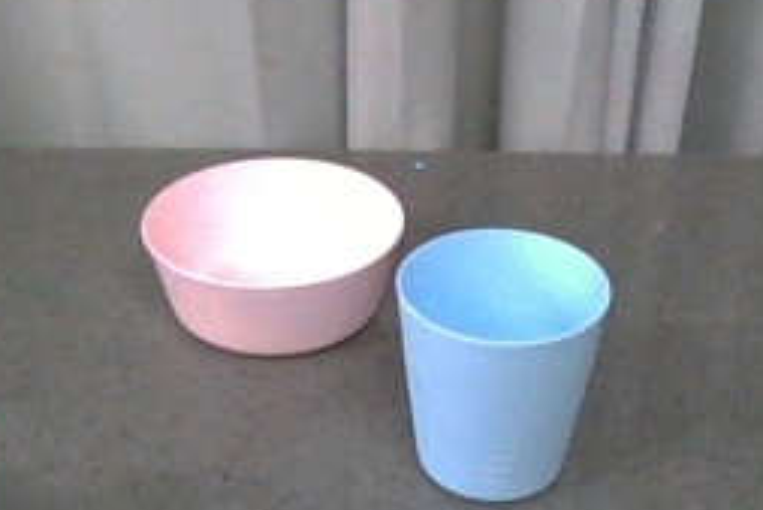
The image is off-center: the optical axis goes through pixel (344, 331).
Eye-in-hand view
Give me the signed offset of the cup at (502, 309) from the camera along each of the axes x right, y down, z forward, in cm. Answer: [6.2, -0.9, 47.5]
